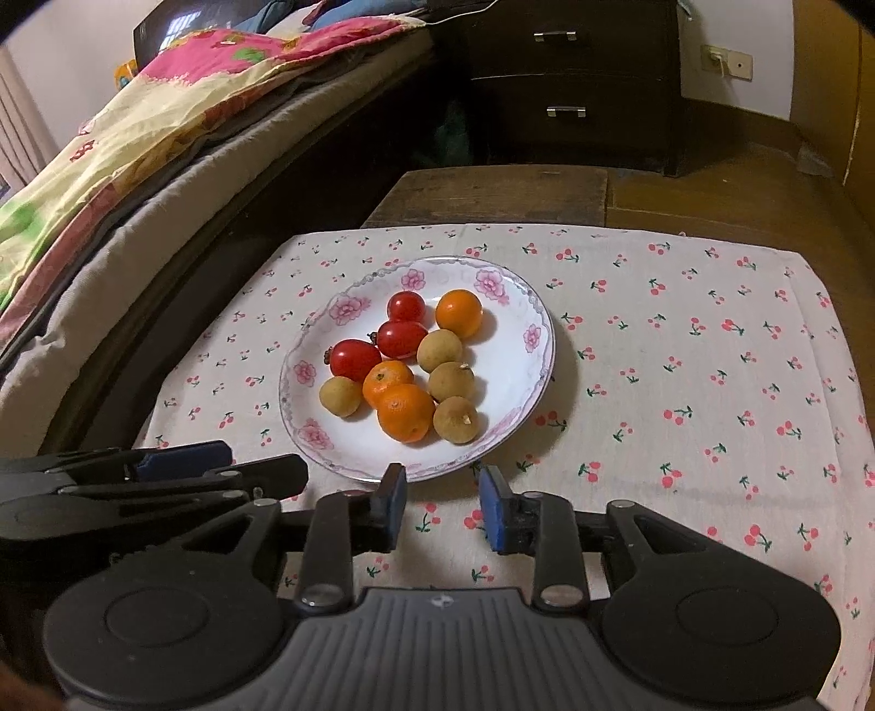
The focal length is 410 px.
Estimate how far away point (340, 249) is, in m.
0.412
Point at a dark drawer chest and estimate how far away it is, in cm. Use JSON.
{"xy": [564, 82], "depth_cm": 71.5}
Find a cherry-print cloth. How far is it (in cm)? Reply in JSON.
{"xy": [684, 383], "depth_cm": 22.7}
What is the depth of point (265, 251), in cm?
45.1
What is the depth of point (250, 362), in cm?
33.8
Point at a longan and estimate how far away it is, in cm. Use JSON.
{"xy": [455, 419], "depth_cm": 22.3}
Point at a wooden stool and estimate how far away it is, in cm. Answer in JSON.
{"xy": [493, 192], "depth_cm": 43.2}
